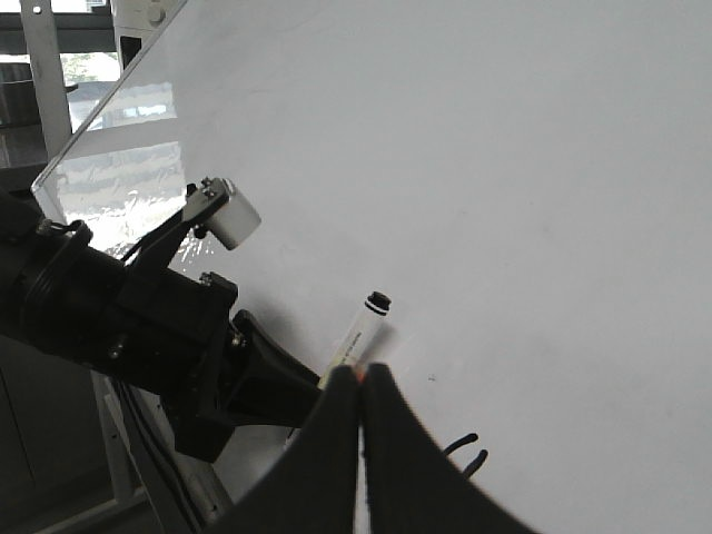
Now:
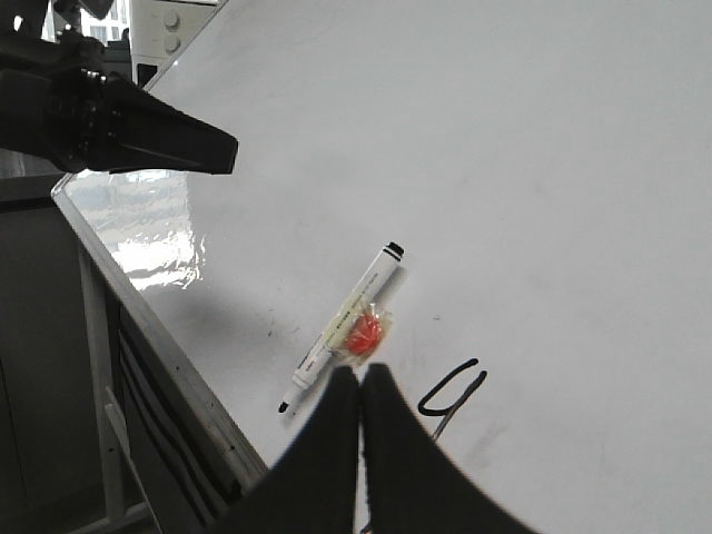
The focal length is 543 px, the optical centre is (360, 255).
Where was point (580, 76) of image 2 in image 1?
[596, 93]
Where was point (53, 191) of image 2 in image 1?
[34, 185]
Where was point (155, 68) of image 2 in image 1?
[139, 41]
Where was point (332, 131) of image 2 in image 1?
[319, 140]
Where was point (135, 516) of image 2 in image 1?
[141, 497]
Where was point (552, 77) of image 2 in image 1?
[564, 92]
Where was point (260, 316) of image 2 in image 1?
hidden
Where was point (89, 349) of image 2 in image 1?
hidden
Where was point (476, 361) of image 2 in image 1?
[476, 436]
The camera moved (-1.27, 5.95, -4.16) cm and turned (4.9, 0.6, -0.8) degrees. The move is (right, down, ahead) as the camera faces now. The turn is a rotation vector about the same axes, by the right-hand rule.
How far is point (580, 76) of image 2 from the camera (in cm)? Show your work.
Same point in image 1: (596, 93)
Lens distortion: small
Corrected for the turn = (596, 93) rotated by (-4.9, -0.6, 0.8) degrees = (586, 146)
Parallax in y = 146 - 76 = 70 px
Pixels from centre = 146 - 255 = -109 px
Depth = (focal length · move down - pixels from centre · move ahead) / parallax = (543 · 5.95 - (-109) · (-4.16)) / 70 = (3230.85 - 453.44) / 70 = 2777.41 / 70 = 39.7 cm
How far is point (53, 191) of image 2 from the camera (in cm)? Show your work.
Same point in image 1: (34, 185)
Lens distortion: small
Corrected for the turn = (34, 185) rotated by (-4.9, -0.6, 0.8) degrees = (29, 227)
Parallax in y = 227 - 191 = 36 px
Pixels from centre = 227 - 255 = -28 px
Depth = (focal length · move down - pixels from centre · move ahead) / parallax = (543 · 5.95 - (-28) · (-4.16)) / 36 = (3230.85 - 116.48) / 36 = 3114.37 / 36 = 86.5 cm
